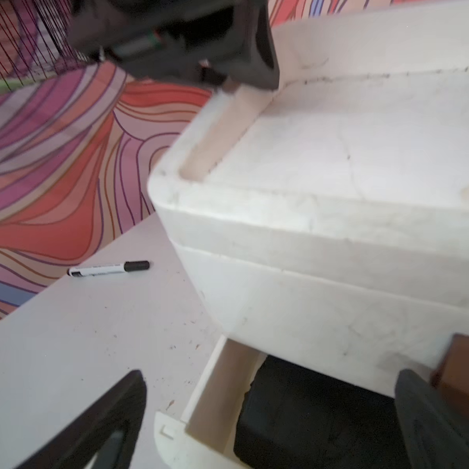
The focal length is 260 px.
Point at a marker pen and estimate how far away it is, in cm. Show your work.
Location: (130, 266)
Edges: (67, 273), (149, 264)
Size in the image = √((149 - 67)² + (273 - 264)²) = 82 px
True size ≈ 14.4 cm
Depth = focal length × true size / size in the image = 260 × 14.4 / 82 = 45.7 cm
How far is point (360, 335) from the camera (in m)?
0.109
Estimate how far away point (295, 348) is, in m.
0.139
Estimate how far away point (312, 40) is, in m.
0.212
